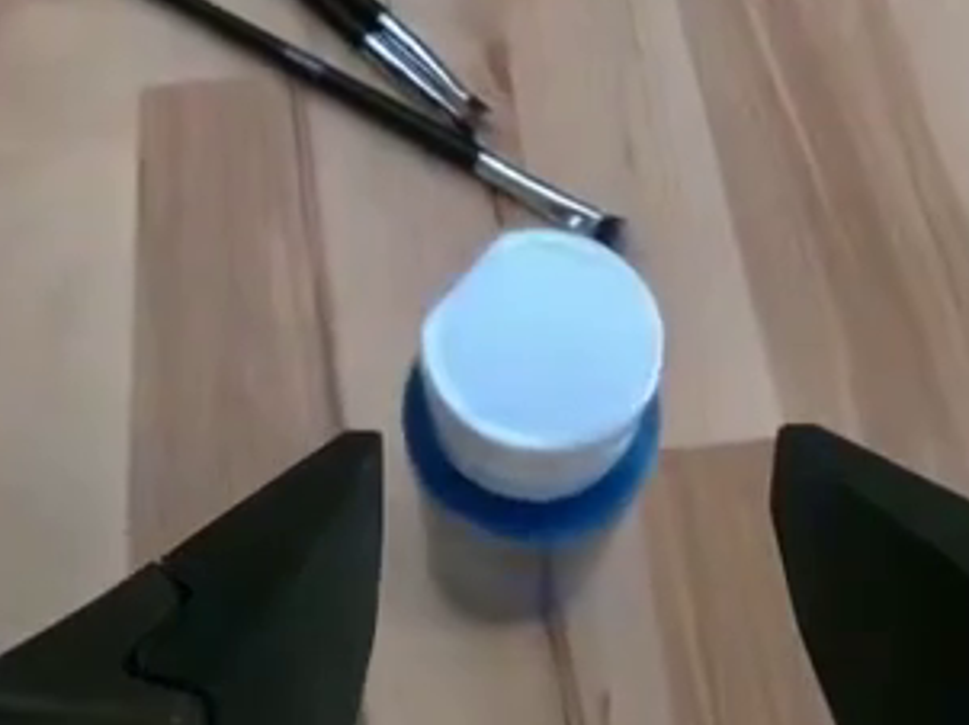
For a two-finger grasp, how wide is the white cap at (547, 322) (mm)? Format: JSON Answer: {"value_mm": 29}
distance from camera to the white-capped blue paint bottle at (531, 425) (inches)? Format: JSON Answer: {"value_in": 4.2}
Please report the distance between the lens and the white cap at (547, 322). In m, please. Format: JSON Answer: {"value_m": 0.112}
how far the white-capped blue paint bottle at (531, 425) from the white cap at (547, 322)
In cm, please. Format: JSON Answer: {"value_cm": 1.2}
